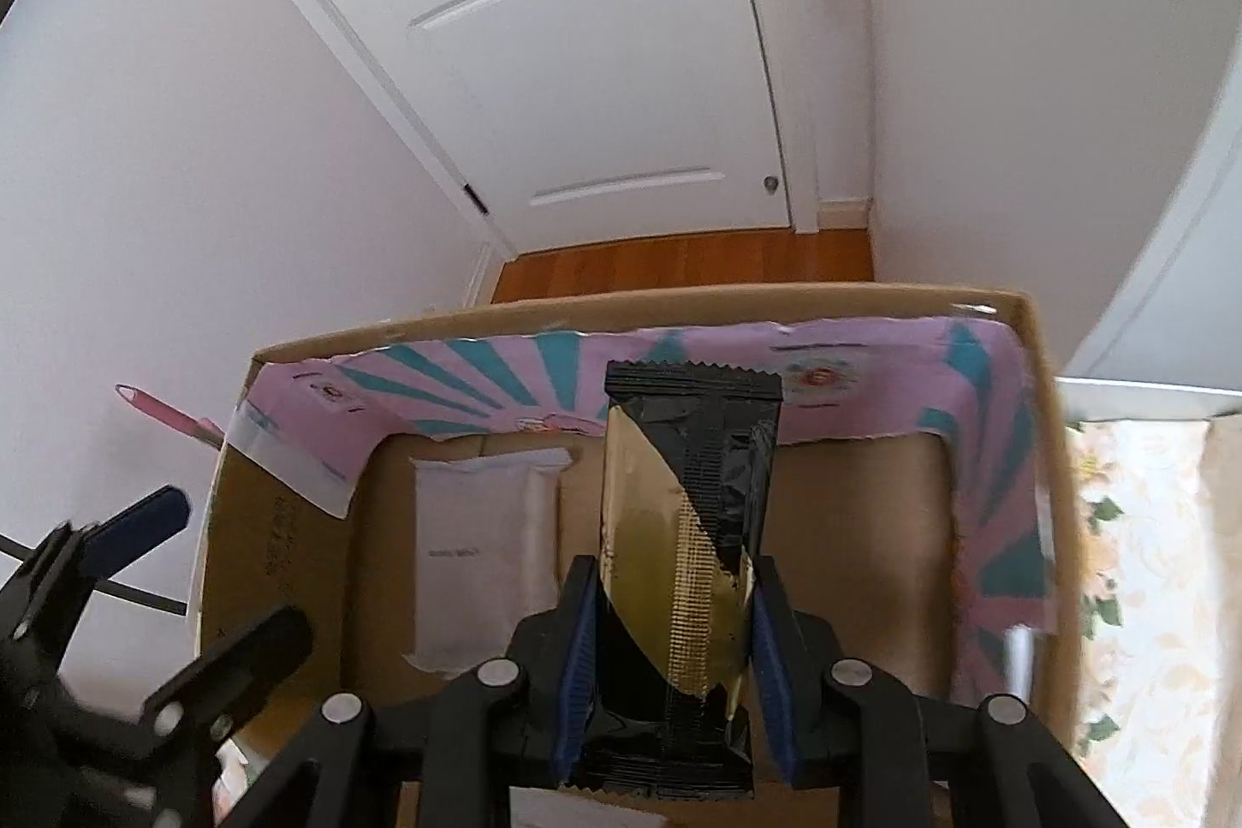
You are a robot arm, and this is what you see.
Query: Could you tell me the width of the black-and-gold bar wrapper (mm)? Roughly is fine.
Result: roughly 31 mm
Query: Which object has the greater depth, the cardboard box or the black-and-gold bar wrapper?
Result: the cardboard box
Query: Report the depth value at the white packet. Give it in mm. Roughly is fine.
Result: roughly 207 mm
